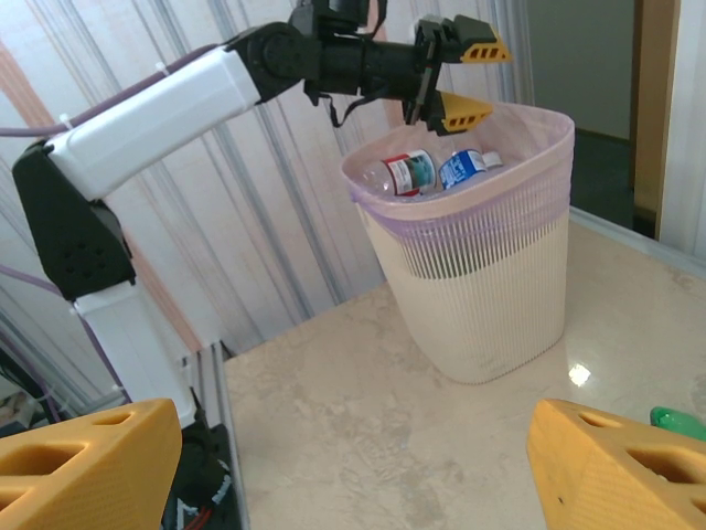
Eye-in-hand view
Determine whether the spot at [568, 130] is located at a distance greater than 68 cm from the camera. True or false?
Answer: false
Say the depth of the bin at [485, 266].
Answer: Depth: 47.6 cm.
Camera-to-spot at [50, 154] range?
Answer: It's about 35.3 cm away.
